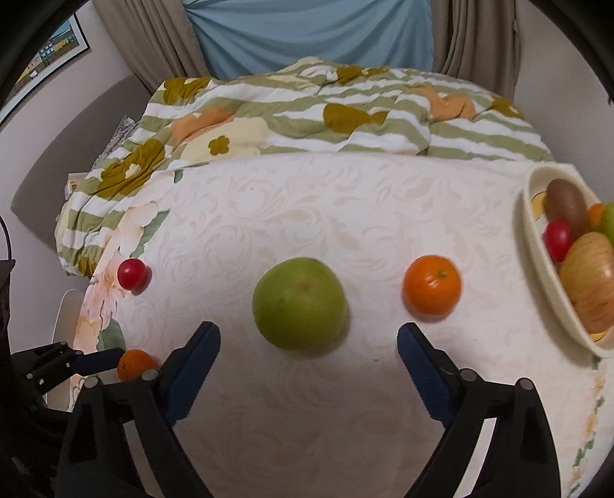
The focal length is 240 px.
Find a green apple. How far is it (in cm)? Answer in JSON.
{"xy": [299, 303], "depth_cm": 10.8}
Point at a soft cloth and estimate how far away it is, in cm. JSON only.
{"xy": [307, 199], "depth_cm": 19.7}
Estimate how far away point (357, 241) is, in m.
0.169
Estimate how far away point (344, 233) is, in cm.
17.3
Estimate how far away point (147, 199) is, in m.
0.261
